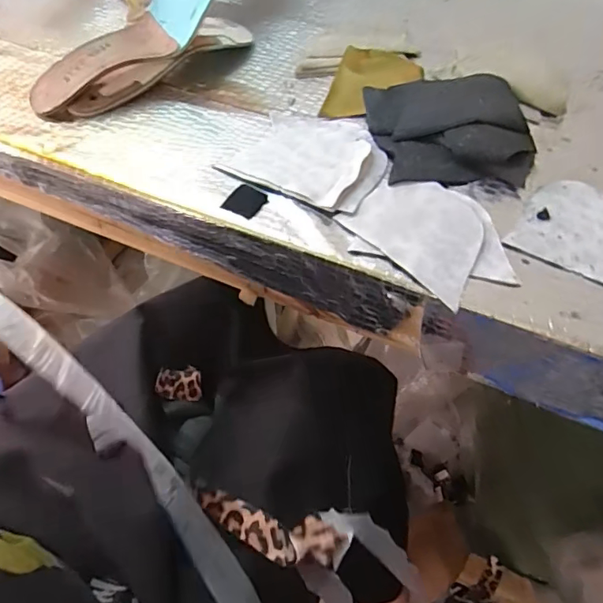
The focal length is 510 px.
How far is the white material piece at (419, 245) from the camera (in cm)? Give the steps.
Opposite edges: (382, 182), (517, 285)
Actual size ≈ 13.0 cm
Size in pixels = √((517 - 382)² + (285 - 182)²) = 170 px
Distance from the camera = focal length · actual size / size in pixels = 510 · 13.0 / 170 = 39.0 cm
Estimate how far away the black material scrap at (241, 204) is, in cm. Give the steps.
Opposite edges: (220, 207), (267, 196)
Actual size ≈ 4.0 cm
Size in pixels = √((267 - 220)² + (207 - 196)²) = 48 px
Distance from the camera = focal length · actual size / size in pixels = 510 · 4.0 / 48 = 42.5 cm
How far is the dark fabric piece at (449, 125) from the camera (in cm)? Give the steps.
Opposite edges: (369, 130), (530, 130)
Actual size ≈ 14.4 cm
Size in pixels = 530 - 369 = 161 px
Distance from the camera = focal length · actual size / size in pixels = 510 · 14.4 / 161 = 45.6 cm
